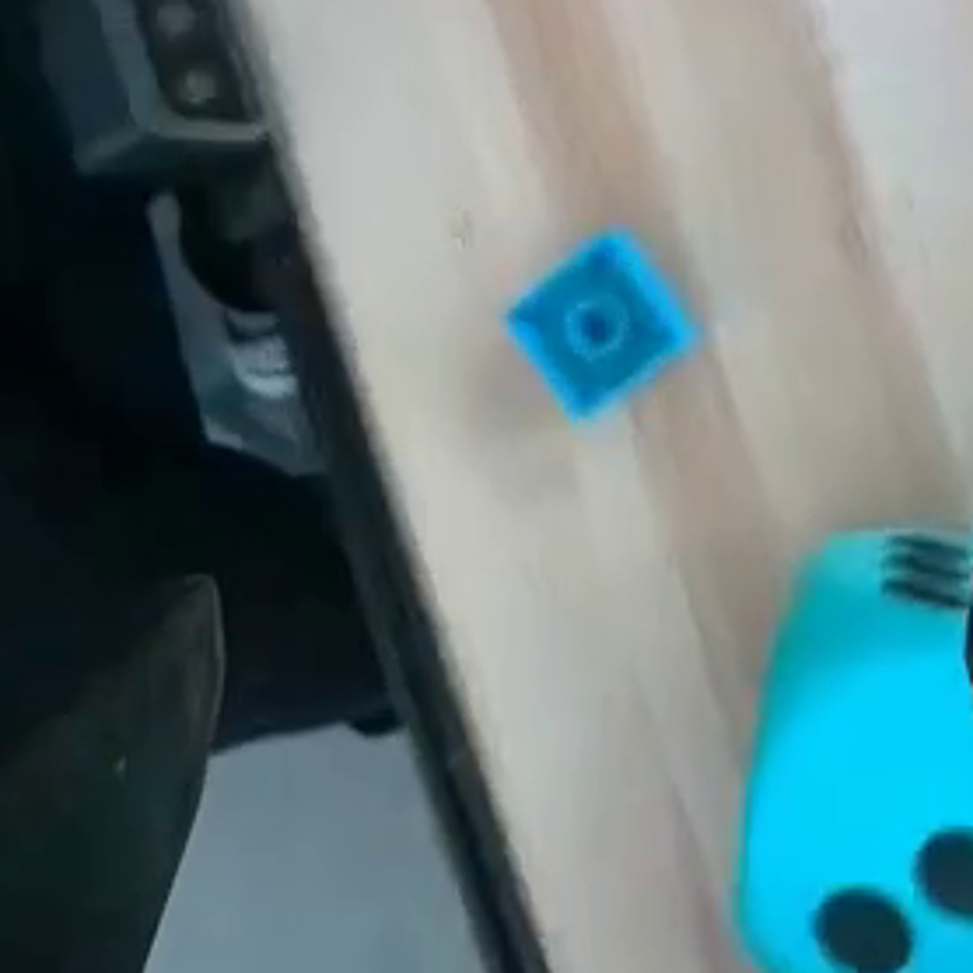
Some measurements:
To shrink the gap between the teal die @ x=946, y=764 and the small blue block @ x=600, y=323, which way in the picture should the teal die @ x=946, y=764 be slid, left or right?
left
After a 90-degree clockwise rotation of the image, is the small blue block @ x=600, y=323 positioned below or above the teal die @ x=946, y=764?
above
